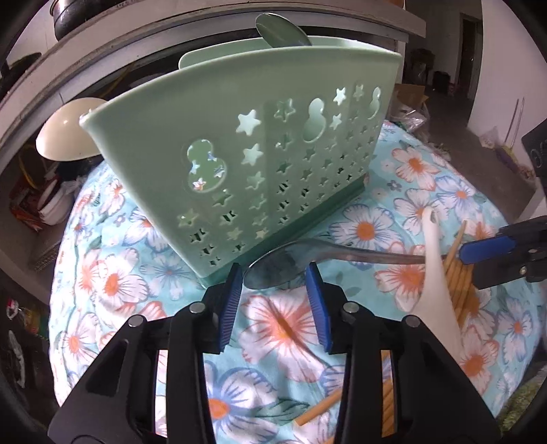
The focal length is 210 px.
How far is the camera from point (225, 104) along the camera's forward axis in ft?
0.209

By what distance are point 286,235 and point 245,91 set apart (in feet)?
0.379

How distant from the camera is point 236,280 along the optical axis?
10.8 cm

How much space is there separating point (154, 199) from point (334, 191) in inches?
5.53

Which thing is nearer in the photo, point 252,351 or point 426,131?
point 252,351

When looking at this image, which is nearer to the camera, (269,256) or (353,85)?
(353,85)

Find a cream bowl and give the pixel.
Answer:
[68,136]

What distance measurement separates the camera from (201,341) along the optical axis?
0.065m

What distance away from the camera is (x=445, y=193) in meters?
0.179

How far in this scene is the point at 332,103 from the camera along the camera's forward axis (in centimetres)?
9.6

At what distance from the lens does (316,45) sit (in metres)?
0.119

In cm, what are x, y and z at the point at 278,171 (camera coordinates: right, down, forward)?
(0.2, -2.4, 11.0)

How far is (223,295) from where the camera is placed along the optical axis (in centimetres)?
9.0

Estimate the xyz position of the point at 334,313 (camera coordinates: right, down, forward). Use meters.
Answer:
(0.025, 0.040, 0.078)

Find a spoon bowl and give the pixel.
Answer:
[283,30]

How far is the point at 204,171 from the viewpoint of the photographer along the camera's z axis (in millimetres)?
79

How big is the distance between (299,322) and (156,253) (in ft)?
0.418

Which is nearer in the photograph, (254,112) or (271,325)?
(254,112)

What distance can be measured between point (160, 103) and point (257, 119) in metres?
0.040

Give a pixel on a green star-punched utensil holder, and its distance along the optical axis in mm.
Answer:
[239, 136], 78 mm

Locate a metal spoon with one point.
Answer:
(280,269)

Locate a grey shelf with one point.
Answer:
[199,29]
